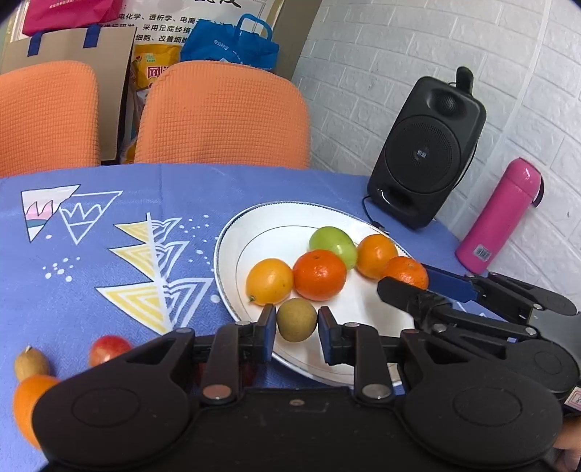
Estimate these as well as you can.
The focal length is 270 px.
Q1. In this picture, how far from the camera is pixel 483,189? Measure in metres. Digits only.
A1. 0.407

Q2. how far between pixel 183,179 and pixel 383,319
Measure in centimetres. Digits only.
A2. 28.3

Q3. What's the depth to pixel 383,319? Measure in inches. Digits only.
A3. 8.9

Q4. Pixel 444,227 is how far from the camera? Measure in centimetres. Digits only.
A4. 48.1

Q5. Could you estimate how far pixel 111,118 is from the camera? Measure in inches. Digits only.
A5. 20.0

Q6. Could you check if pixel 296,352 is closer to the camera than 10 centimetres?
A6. Nope

